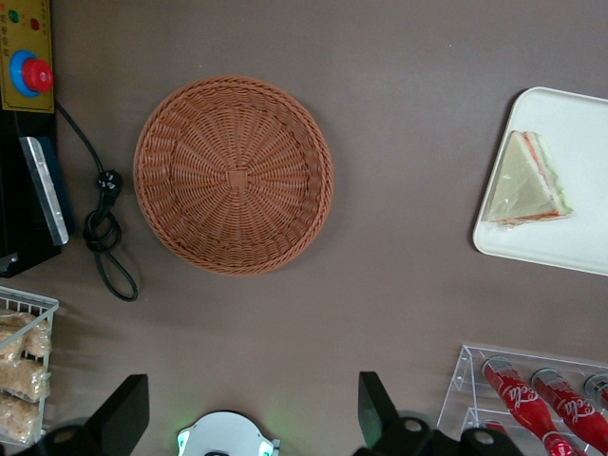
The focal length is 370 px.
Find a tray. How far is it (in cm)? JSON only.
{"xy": [560, 242], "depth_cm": 60.8}
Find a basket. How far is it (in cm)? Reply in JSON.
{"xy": [234, 175], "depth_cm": 57.7}
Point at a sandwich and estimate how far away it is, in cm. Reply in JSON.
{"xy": [527, 182], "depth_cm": 58.1}
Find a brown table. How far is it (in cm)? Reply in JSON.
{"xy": [398, 142], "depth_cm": 57.1}
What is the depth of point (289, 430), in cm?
71.9
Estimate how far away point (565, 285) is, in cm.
62.9
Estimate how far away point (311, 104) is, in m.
0.56
